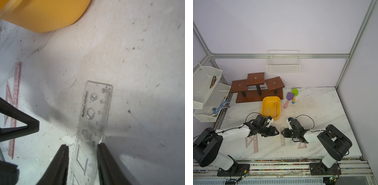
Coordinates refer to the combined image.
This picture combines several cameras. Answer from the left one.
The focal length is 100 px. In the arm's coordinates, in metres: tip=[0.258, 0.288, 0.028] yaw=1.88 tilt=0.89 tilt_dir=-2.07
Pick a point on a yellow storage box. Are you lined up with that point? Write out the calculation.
Yellow storage box: at (39, 14)
Where the gripper would land if lowered straight down: (91, 145)
Gap right in the image ≈ -0.034 m
Gap up in the image ≈ 0.125 m
Image right, in the arm's axes = (cos(yaw), sin(yaw)) = (cos(1.88), sin(1.88)) = (-0.304, 0.953)
Image up, in the arm's axes = (-sin(yaw), cos(yaw)) = (-0.953, -0.304)
Move = gap right * image right + gap up * image up = -0.034 * (-0.304, 0.953) + 0.125 * (-0.953, -0.304) = (-0.109, -0.070) m
Target = tip + move = (0.258, 0.288) + (-0.109, -0.070) = (0.149, 0.218) m
Distance to move = sqrt((-0.109)^2 + (-0.070)^2) = 0.130 m
Lined up (within 0.02 m)? 0.130 >= 0.02, so no
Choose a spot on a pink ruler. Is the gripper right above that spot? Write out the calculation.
Pink ruler: at (15, 89)
Where the gripper would land if lowered straight down: (91, 145)
Gap right in the image ≈ -0.218 m
Gap up in the image ≈ 0.072 m
Image right, in the arm's axes = (cos(yaw), sin(yaw)) = (cos(1.88), sin(1.88)) = (-0.304, 0.953)
Image up, in the arm's axes = (-sin(yaw), cos(yaw)) = (-0.953, -0.304)
Move = gap right * image right + gap up * image up = -0.218 * (-0.304, 0.953) + 0.072 * (-0.953, -0.304) = (-0.002, -0.230) m
Target = tip + move = (0.258, 0.288) + (-0.002, -0.230) = (0.256, 0.058) m
Distance to move = sqrt((-0.002)^2 + (-0.230)^2) = 0.230 m
Lined up (within 0.02 m)? 0.230 >= 0.02, so no
